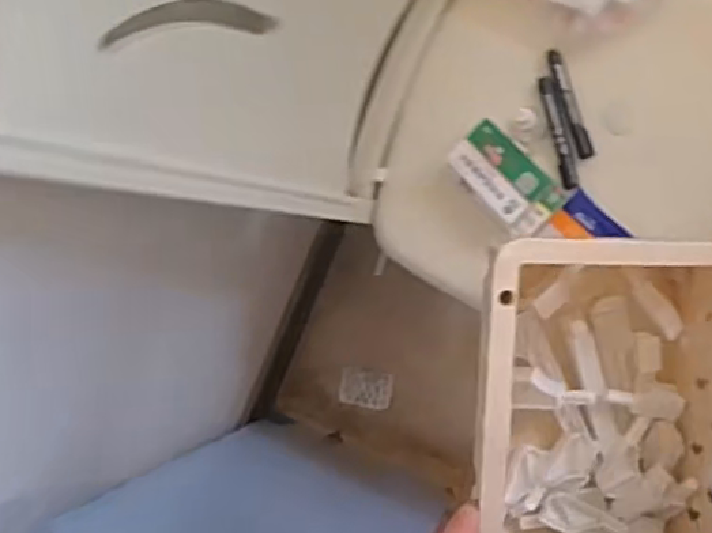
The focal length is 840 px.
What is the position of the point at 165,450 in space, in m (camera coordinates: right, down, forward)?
(-0.225, 0.223, 1.128)

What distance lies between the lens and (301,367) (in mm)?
1444

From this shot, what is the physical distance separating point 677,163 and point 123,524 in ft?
2.422

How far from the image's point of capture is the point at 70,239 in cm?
76.6

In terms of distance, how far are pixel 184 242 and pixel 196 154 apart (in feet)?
0.767

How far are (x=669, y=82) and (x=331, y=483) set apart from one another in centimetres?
90.0

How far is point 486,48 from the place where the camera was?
3.075 ft

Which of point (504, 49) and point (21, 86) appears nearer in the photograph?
point (21, 86)

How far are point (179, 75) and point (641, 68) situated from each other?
0.509 metres

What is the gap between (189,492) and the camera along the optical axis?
1191 millimetres

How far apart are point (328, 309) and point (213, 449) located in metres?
0.282

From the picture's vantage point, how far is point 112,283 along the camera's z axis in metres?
0.863

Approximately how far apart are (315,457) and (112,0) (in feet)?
3.294

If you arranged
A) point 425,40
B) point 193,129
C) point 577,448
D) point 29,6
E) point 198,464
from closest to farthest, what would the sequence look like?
point 29,6 < point 577,448 < point 193,129 < point 425,40 < point 198,464

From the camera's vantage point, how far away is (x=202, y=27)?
27.19 inches

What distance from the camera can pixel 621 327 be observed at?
608 millimetres

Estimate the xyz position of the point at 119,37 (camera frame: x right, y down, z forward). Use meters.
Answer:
(-0.162, -0.163, 0.614)

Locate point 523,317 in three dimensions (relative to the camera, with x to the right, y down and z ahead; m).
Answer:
(0.124, 0.037, 0.607)

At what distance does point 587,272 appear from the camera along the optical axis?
23.79 inches

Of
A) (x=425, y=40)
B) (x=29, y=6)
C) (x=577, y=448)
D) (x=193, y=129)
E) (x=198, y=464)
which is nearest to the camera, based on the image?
(x=29, y=6)

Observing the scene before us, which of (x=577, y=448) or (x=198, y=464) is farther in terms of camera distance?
(x=198, y=464)

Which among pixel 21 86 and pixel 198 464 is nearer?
pixel 21 86

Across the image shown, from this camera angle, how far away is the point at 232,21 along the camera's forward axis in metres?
0.716
